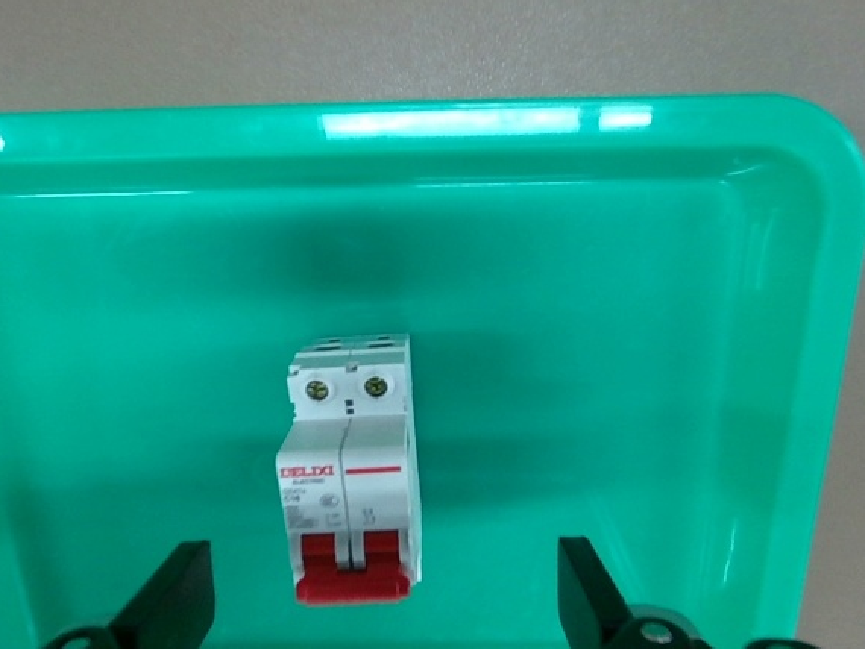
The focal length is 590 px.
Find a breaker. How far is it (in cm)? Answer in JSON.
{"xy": [348, 455], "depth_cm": 16.5}
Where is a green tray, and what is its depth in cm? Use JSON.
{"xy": [618, 276], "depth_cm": 20.8}
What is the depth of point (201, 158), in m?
0.18
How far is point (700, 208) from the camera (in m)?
0.20
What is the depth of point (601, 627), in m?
0.11
